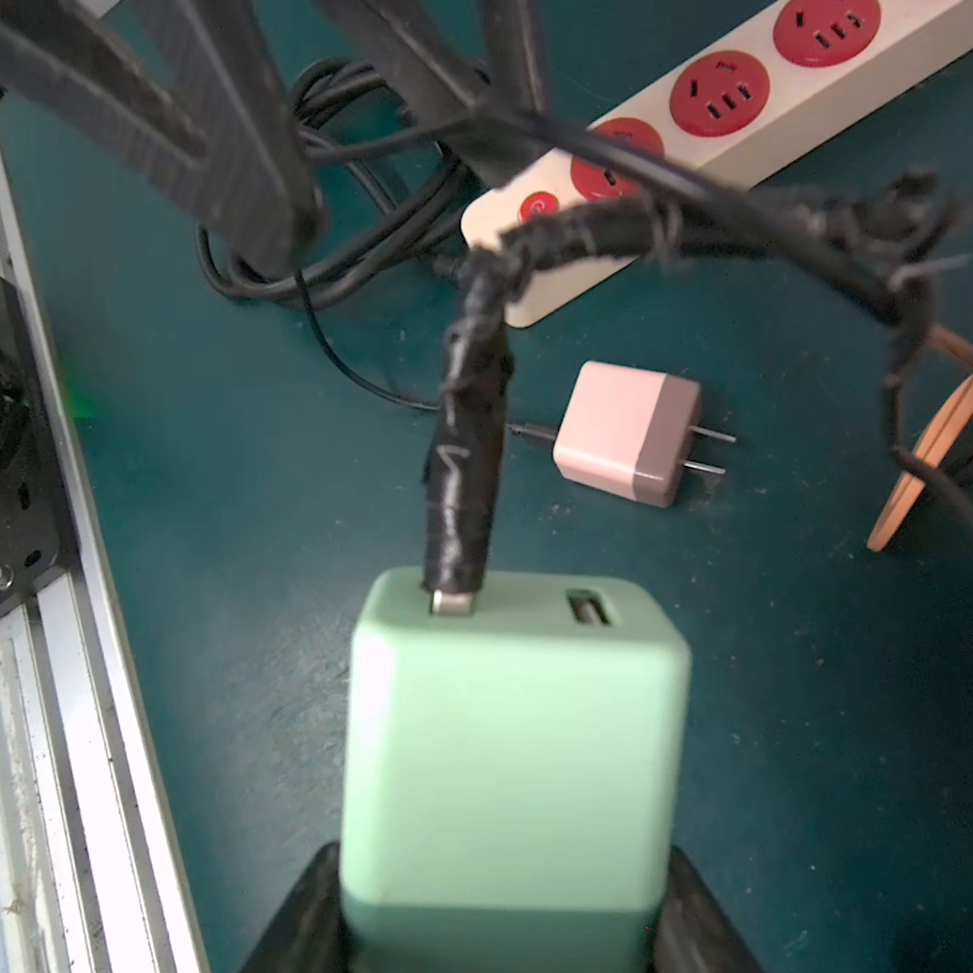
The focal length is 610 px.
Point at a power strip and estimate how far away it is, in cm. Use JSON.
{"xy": [815, 62], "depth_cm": 23.7}
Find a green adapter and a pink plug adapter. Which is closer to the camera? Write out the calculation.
Green adapter: at (517, 707), depth: about 7.2 cm
Pink plug adapter: at (626, 426), depth: about 23.0 cm
Compare the depths: 7.2 < 23.0
Answer: green adapter
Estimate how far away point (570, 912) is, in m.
0.075
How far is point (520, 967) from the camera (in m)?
0.077
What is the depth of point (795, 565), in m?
0.223
